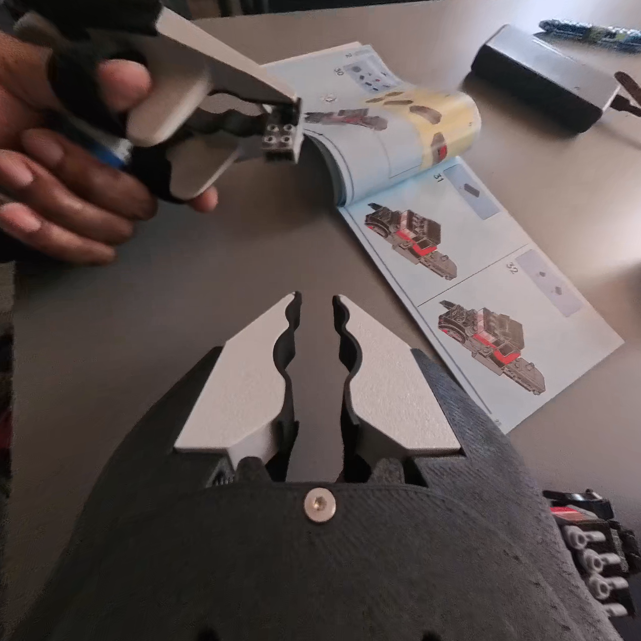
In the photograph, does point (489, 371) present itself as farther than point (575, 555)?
Yes

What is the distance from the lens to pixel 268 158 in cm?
12.9

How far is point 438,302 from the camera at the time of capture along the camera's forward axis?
193 mm

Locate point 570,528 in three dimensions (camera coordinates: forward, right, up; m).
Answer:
(0.112, 0.104, -0.087)

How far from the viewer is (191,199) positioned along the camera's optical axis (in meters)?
0.154

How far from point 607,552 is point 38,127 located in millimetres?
321

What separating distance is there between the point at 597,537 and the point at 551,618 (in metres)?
0.118

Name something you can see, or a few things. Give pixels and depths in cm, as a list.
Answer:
- grey brick (277, 136): 12.8 cm
- black box (541, 76): 24.9 cm
- bare grey table (208, 277): 18.8 cm
- open instruction booklet (468, 270): 20.3 cm

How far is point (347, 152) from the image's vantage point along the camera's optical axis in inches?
7.19

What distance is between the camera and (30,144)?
4.80 inches

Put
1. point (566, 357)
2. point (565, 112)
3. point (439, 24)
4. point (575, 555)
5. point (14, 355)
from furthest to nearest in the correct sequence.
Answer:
point (439, 24), point (565, 112), point (566, 357), point (14, 355), point (575, 555)

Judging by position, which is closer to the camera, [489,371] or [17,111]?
[17,111]

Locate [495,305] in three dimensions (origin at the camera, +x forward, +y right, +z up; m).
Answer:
(0.195, 0.127, 0.011)

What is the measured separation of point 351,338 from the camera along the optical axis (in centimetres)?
10.1

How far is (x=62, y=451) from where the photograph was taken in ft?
0.490

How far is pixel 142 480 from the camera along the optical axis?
5.7cm

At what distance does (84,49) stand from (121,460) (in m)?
0.158

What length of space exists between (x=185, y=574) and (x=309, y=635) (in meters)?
0.021
